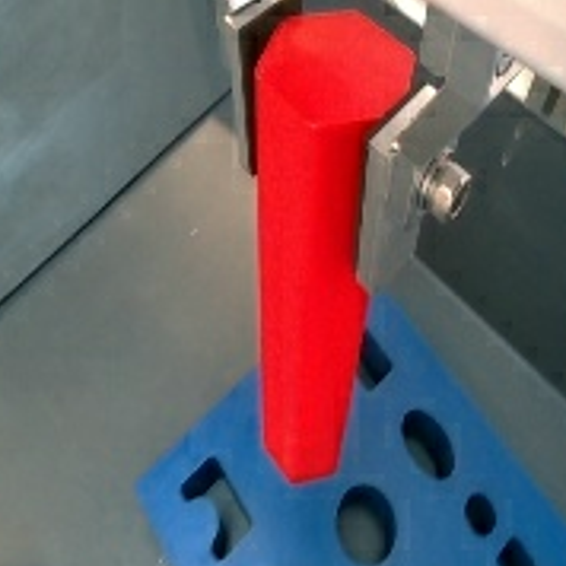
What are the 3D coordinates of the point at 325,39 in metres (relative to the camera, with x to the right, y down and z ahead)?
(0.011, -0.048, 0.131)

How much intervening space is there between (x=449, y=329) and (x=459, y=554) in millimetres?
167

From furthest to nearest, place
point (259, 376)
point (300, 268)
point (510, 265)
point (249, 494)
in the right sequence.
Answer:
point (510, 265) > point (259, 376) > point (249, 494) > point (300, 268)

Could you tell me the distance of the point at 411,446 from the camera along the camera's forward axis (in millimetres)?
409

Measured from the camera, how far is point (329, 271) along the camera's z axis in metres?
0.14

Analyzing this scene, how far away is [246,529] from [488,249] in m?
0.27

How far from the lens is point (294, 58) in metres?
0.13

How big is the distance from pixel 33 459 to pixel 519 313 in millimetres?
430

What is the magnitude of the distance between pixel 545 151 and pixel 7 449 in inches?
18.60

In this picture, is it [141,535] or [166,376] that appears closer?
[141,535]

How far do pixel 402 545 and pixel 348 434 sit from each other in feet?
0.23

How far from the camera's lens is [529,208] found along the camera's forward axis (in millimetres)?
391

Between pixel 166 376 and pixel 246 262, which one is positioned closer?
pixel 166 376

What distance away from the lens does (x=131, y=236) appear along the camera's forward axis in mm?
508

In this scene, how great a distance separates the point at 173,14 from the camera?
544 millimetres

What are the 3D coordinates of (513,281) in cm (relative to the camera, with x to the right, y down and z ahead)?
(20.1, -0.1, 42.4)

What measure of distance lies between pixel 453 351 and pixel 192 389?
238 mm

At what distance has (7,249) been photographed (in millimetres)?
476

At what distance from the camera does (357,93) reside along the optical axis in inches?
4.75

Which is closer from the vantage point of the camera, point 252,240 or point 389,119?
point 389,119

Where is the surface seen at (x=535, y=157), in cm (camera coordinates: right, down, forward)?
(19.4, -7.2, 37.4)

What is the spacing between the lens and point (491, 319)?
0.45 m

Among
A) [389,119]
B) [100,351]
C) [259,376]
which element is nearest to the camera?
[389,119]
